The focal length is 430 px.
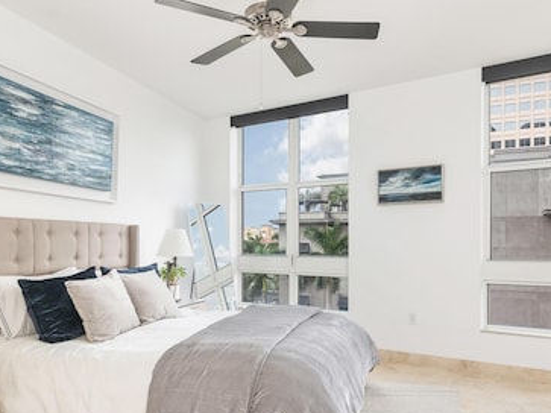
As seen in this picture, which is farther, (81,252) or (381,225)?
(381,225)

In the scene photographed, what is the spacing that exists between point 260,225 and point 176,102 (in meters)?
1.69

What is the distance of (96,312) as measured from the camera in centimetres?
269

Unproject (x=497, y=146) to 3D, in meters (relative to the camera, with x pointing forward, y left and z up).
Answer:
(3.99, -2.09, 0.56)

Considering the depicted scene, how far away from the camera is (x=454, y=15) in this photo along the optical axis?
3.10m

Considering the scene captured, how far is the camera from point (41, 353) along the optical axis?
2.47m

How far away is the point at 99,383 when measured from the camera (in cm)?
224

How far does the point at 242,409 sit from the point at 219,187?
3.74 meters

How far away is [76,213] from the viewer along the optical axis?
375 cm

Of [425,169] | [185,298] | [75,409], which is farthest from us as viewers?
[185,298]

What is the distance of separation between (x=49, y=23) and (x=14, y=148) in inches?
38.0

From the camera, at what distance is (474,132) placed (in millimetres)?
4001

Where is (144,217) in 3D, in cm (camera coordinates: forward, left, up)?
(457, 131, -13)

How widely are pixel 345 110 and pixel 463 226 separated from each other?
181 cm

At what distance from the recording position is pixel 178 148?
204 inches

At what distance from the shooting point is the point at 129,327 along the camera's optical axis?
9.46 ft

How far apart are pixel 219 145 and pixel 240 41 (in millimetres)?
2838

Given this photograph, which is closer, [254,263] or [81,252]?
[81,252]

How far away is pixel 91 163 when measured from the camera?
3.89m

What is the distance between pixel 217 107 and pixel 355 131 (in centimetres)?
164

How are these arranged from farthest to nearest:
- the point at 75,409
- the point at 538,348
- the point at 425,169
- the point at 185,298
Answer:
the point at 185,298
the point at 425,169
the point at 538,348
the point at 75,409

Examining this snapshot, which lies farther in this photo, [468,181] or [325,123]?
[325,123]

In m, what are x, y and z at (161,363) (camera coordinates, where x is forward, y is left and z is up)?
(2.19, 0.57, -0.80)
